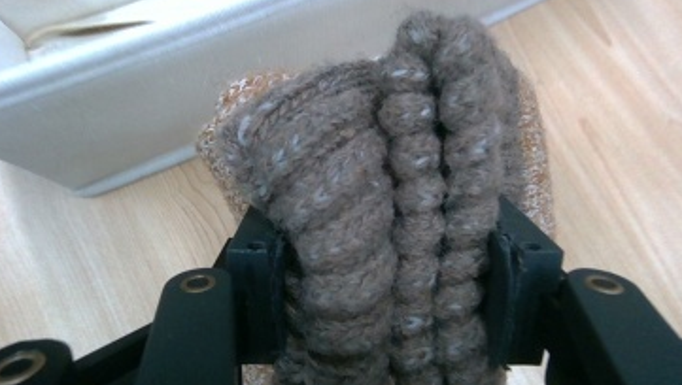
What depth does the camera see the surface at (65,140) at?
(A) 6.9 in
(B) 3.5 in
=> (A)
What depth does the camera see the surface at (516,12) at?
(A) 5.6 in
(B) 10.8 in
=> (B)
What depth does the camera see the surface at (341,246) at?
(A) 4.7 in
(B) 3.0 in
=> (B)
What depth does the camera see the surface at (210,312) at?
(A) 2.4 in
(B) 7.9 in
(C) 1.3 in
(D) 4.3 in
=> (A)
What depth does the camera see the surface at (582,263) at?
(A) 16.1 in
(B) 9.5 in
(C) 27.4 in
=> (B)
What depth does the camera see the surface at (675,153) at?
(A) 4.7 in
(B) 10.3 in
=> (B)
